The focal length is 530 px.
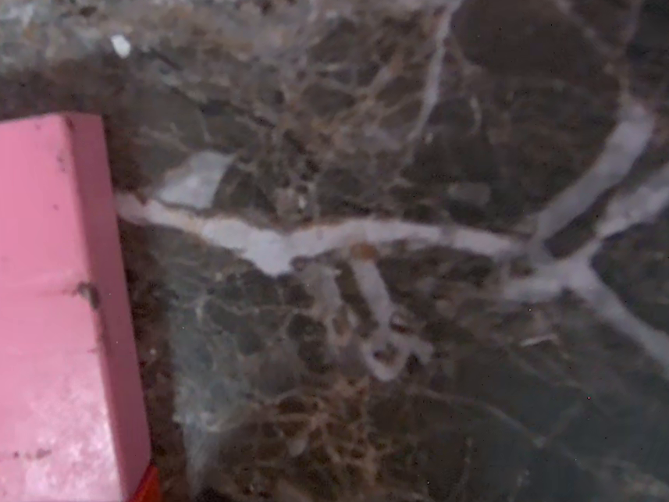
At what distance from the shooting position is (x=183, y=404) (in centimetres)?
9.5

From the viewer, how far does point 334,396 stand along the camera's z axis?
0.316 ft

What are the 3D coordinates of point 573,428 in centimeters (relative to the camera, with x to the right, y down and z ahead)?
(3.8, 2.7, 9.9)

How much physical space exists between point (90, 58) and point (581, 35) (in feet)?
0.249

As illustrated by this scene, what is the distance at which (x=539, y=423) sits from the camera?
9.9cm

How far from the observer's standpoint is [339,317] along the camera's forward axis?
0.093 metres

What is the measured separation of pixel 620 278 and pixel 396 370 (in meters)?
0.036

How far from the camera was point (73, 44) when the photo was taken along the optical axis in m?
0.082

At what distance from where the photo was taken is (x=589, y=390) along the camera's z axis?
98 millimetres

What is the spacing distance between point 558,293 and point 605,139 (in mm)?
23

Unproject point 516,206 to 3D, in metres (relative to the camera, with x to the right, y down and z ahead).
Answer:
(0.027, -0.006, 0.091)

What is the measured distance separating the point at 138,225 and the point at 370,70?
4.5 centimetres

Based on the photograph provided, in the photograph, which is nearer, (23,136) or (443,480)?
(23,136)

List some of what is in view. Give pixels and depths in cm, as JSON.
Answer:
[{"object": "pink block", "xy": [28, 312], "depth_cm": 7.5}]

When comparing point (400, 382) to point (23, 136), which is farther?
point (400, 382)

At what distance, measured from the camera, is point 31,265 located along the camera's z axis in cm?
7.4

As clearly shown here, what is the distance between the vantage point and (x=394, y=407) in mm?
97
